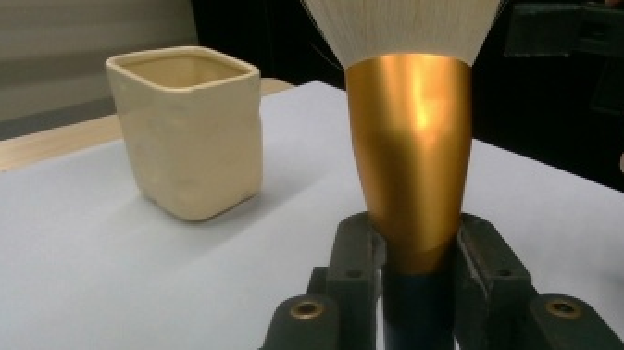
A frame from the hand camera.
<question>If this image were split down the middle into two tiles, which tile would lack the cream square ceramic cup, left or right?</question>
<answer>right</answer>
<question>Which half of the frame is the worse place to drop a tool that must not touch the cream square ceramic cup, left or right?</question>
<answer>left</answer>
